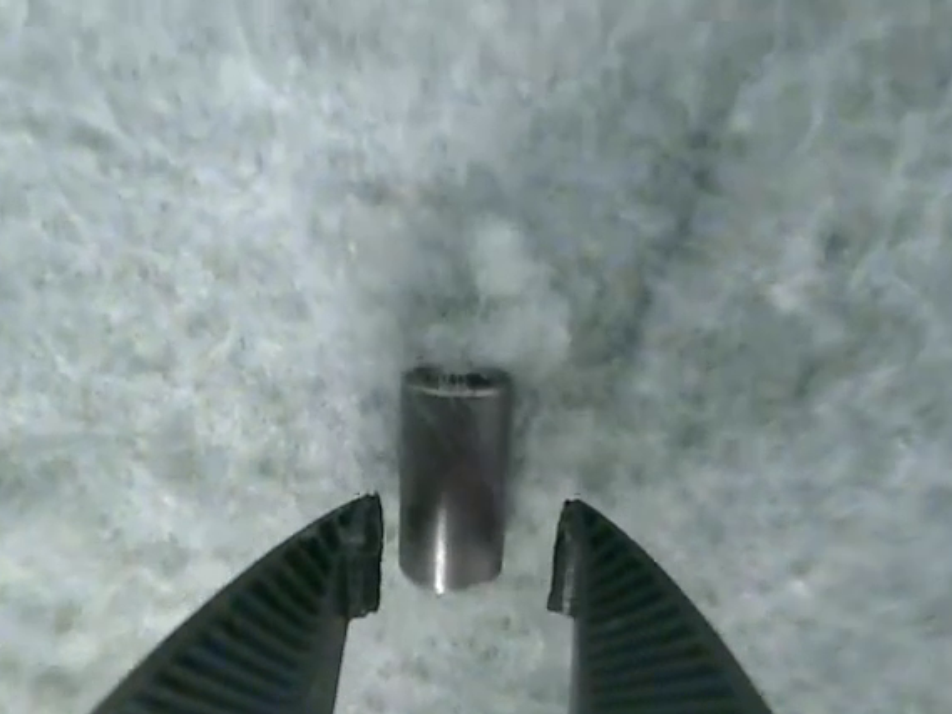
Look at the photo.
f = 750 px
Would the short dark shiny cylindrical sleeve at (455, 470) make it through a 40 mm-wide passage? yes
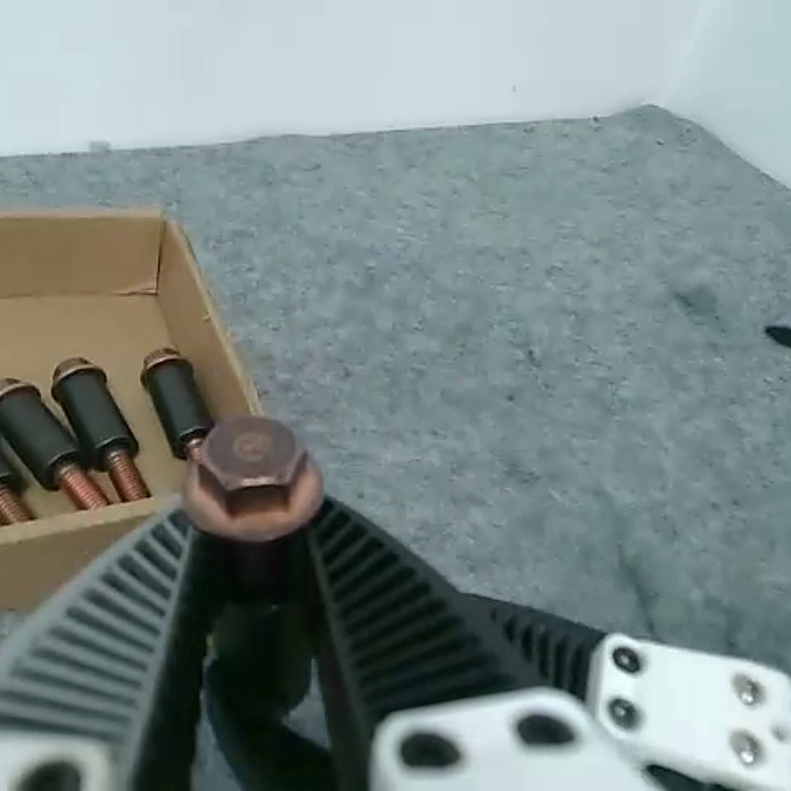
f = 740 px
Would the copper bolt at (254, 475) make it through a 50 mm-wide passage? yes
